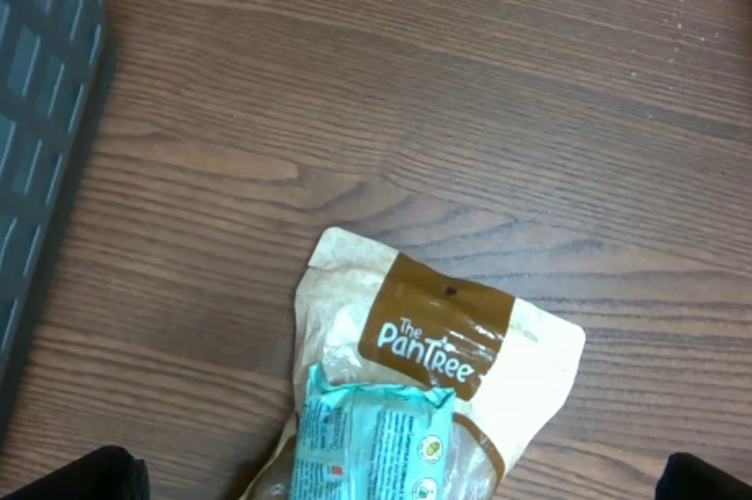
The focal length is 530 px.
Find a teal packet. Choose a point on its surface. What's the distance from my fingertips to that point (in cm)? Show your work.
Where the fingertips would meet: at (387, 478), depth ~ 9.5 cm
Teal packet: at (365, 476), depth ~ 24.2 cm
Forward = object depth - fingertip depth = 24.2 - 9.5 = 14.7 cm
Right of the fingertips ~ -1.2 cm
Down from the fingertips ~ 5.1 cm
Total distance = sqrt(forward**2 + right**2 + down**2) = sqrt(14.7**2 + (-1.2)**2 + 5.1**2) = 15.6 cm
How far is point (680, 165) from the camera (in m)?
0.325
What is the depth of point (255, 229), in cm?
30.5
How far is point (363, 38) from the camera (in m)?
0.317
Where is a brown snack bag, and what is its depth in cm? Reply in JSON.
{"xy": [438, 348], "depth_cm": 26.9}
